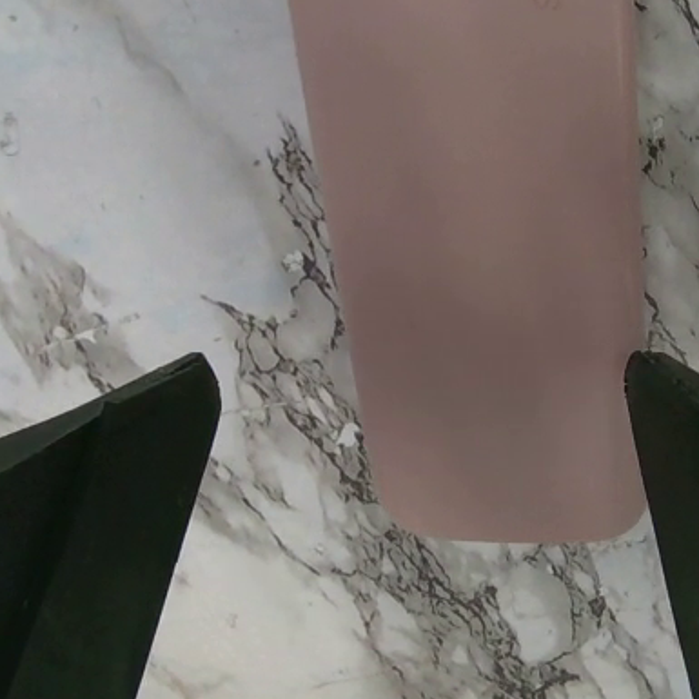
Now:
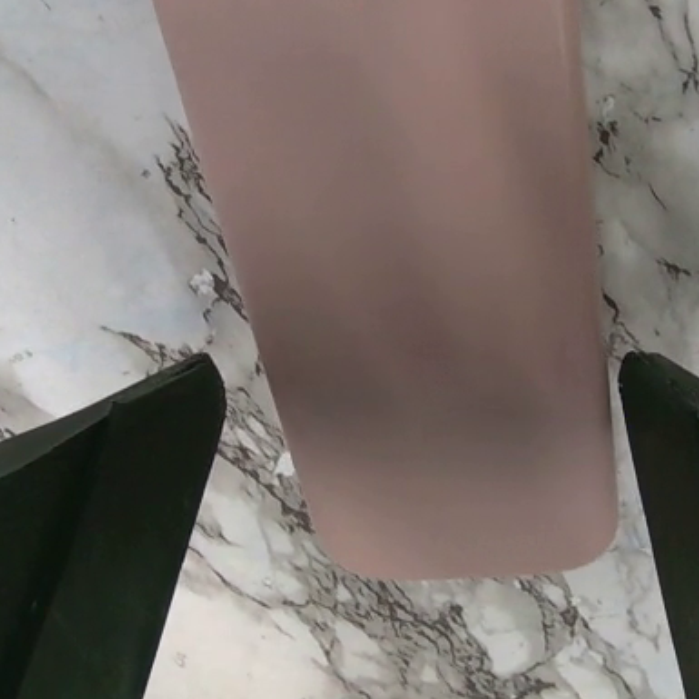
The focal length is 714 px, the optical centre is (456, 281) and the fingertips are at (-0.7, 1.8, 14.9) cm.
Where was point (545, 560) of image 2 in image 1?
[578, 527]
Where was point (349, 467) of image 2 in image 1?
[410, 425]
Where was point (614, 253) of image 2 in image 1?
[657, 256]
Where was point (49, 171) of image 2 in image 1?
[177, 157]
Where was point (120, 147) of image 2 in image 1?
[238, 140]
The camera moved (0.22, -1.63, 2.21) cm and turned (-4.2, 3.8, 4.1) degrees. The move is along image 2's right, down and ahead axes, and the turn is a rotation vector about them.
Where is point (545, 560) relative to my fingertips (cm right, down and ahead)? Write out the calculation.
Match in image 1: (578, 527)
Lens distortion: small
Corrected for the turn = (578, 527) rotated by (4.2, -3.8, -4.1) degrees = (543, 460)
Parallax in y = 460 − 560 = -100 px
Pixels from centre = 460 − 281 = 179 px
Depth = (focal length × move down − pixels from centre × move ahead) / parallax = (714 × (-1.63) − 179 × 2.21) / (-100) = (-1163.82 − 395.59) / (-100) = -1559.41 / (-100) = 15.6 cm
Right of the camera = (x − centre x) × depth / focal length = (545 − 456) × 15.6 / 714 = 1.9 cm
Down from the camera = (y − centre y) × depth / focal length = (560 − 281) × 15.6 / 714 = 6.1 cm
Offset = (right, down, depth) − fingertips = (1.9, 6.1, 15.6) − (-0.7, 1.8, 14.9) = (2.6, 4.3, 0.7) cm
Would the fingertips close on that exact spot? no
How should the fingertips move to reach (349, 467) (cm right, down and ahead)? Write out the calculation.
Match in image 1: (410, 425)
Lens distortion: small
Corrected for the turn = (410, 425) rotated by (4.2, -3.8, -4.1) degrees = (372, 377)
Parallax in y = 377 − 467 = -90 px
Pixels from centre = 377 − 281 = 96 px
Depth = (focal length × move down − pixels from centre × move ahead) / parallax = (714 × (-1.63) − 96 × 2.21) / (-90) = (-1163.82 − 212.16) / (-90) = -1375.98 / (-90) = 15.3 cm
Right of the camera = (x − centre x) × depth / focal length = (349 − 456) × 15.3 / 714 = -2.3 cm
Down from the camera = (y − centre y) × depth / focal length = (467 − 281) × 15.3 / 714 = 4.0 cm
Offset = (right, down, depth) − fingertips = (-2.3, 4.0, 15.3) − (-0.7, 1.8, 14.9) = (-1.6, 2.2, 0.4) cm
Would the fingertips close on that exact spot? maybe
